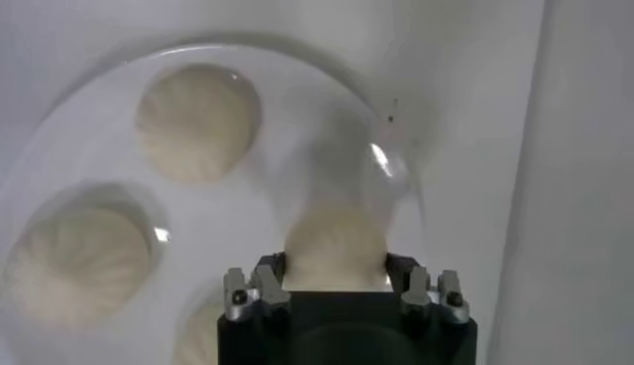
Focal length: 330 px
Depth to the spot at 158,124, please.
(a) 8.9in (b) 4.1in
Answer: a
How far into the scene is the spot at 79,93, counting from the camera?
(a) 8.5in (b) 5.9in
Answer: a
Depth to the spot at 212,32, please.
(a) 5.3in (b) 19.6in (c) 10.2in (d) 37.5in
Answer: c
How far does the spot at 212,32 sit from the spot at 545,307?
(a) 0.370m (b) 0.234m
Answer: a
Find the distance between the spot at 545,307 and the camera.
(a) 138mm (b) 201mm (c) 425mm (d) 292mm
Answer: d
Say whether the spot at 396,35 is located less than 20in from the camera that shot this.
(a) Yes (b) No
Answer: a
